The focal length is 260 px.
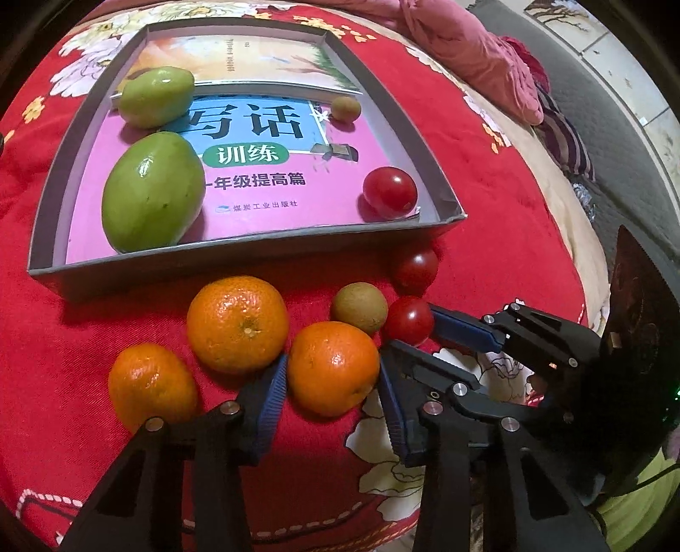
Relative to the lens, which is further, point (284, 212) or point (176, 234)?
point (284, 212)

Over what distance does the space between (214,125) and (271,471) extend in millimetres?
197

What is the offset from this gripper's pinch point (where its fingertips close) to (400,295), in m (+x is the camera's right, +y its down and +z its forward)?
(0.039, -0.032, 0.021)

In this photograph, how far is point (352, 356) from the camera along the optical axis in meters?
0.100

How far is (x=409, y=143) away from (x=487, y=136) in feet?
0.768

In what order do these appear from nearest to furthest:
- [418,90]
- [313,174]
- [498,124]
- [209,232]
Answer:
[209,232] < [313,174] < [418,90] < [498,124]

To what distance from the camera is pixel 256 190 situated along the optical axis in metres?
0.127

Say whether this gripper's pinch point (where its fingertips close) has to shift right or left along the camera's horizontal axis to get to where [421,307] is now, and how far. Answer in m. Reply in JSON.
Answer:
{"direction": "right", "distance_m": 0.047}

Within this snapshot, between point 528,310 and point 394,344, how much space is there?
10.0 cm

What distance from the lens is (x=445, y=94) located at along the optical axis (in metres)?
0.280

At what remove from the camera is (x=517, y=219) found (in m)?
0.245

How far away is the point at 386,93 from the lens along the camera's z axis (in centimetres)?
17.4

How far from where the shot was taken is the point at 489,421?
3.51 inches

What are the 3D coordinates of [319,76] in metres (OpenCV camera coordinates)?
(-0.014, -0.191, 0.175)

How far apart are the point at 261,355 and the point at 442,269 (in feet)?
0.430

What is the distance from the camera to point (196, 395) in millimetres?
88

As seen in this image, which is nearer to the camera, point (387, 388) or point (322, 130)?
point (387, 388)

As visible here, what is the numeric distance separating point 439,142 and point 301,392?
26.2 cm

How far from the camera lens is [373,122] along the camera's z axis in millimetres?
189

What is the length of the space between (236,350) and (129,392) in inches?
1.81

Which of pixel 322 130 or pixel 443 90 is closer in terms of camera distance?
pixel 322 130

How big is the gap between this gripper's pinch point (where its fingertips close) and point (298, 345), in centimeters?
3.1

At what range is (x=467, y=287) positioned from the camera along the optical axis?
171 millimetres

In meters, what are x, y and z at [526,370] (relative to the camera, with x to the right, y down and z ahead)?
(0.161, 0.067, 0.170)

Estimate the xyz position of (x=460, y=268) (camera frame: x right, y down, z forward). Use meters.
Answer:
(0.090, -0.016, 0.174)

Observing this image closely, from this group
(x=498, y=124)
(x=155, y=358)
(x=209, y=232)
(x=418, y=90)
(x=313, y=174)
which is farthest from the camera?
(x=498, y=124)

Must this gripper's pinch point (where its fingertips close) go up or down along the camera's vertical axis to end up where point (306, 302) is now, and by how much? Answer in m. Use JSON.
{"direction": "up", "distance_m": 0.029}
